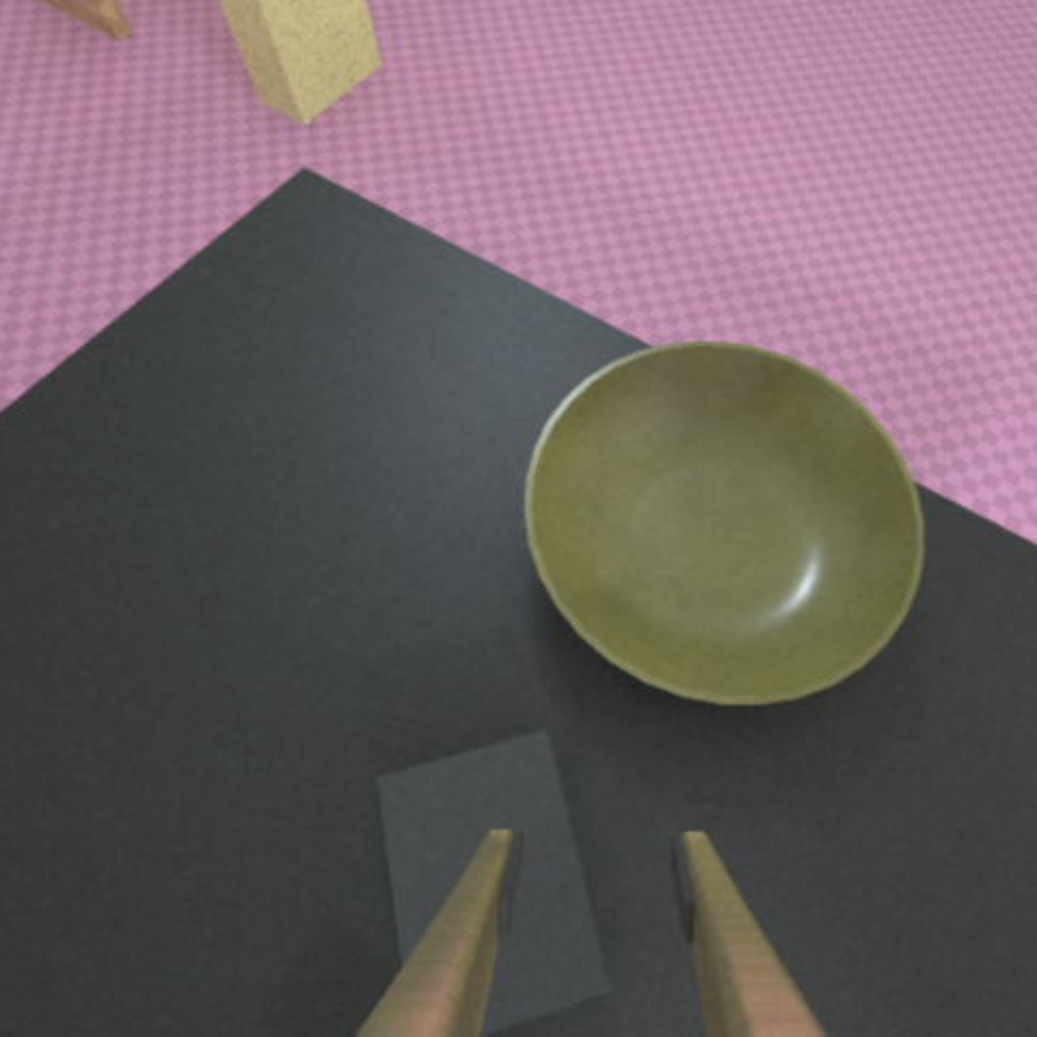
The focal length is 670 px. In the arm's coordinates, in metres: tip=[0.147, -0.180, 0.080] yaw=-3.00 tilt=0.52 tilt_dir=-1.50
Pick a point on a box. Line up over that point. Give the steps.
Box: at (443, 841)
Spot straight below the gripper: (585, 840)
Error right in the picture ~ -0.049 m
Error up in the picture ~ 0.000 m
Picture right, in the arm's axes = (cos(yaw), sin(yaw)) = (cos(-3.00), sin(-3.00)) = (-0.990, -0.141)
Picture up, in the arm's axes = (-sin(yaw), cos(yaw)) = (0.141, -0.990)
Move = error right * picture right + error up * picture up = -0.049 * (-0.990, -0.141) + 0.000 * (0.141, -0.990) = (0.049, 0.007) m
Goal = tip + move = (0.147, -0.180) + (0.049, 0.007) = (0.196, -0.173) m
Distance to move = sqrt(0.049**2 + 0.007**2) = 0.049 m
Lined up before the move (within 0.02 m)? 0.049 >= 0.02, so no
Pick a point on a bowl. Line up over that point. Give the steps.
Bowl: at (724, 521)
Spot straight below the gripper: (585, 840)
Error right in the picture ~ 0.062 m
Error up in the picture ~ 0.137 m
Picture right, in the arm's axes = (cos(yaw), sin(yaw)) = (cos(-3.00), sin(-3.00)) = (-0.990, -0.141)
Picture up, in the arm's axes = (-sin(yaw), cos(yaw)) = (0.141, -0.990)
Move = error right * picture right + error up * picture up = 0.062 * (-0.990, -0.141) + 0.137 * (0.141, -0.990) = (-0.042, -0.144) m
Goal = tip + move = (0.147, -0.180) + (-0.042, -0.144) = (0.105, -0.324) m
Distance to move = sqrt((-0.042)**2 + (-0.144)**2) = 0.150 m
Lined up before the move (within 0.02 m)? 0.150 >= 0.02, so no
